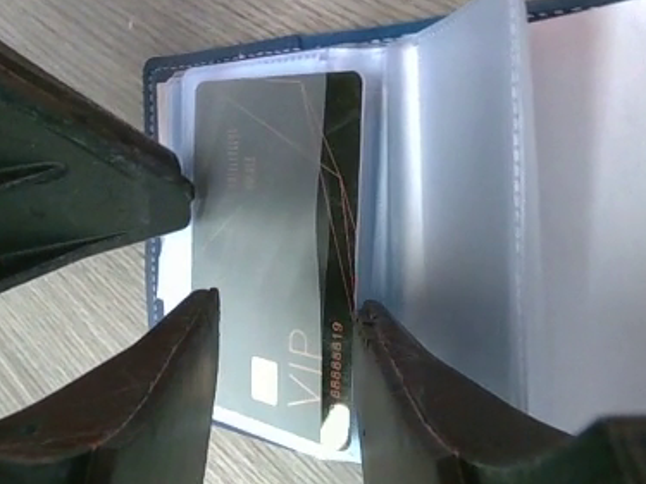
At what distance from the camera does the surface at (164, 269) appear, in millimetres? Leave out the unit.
188
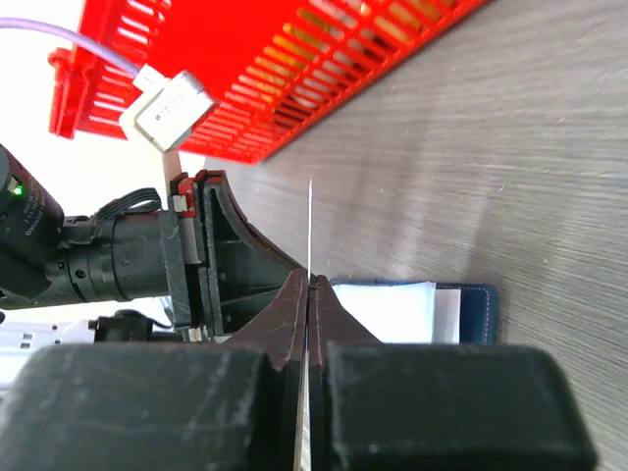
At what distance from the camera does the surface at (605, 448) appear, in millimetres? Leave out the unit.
169
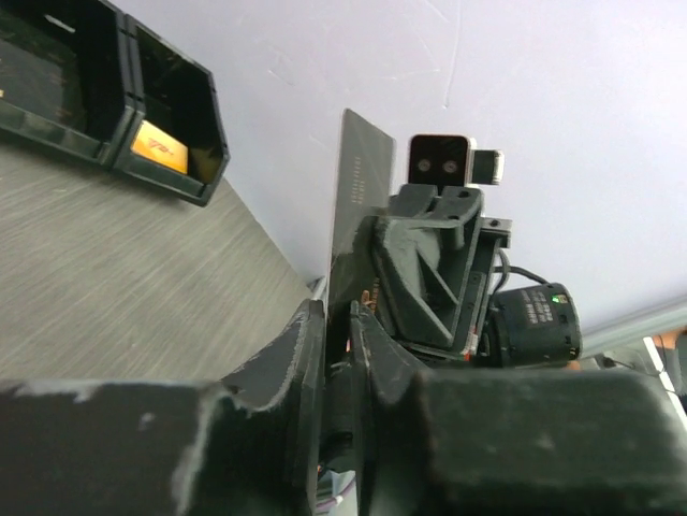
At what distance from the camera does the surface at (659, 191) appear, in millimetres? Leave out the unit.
556
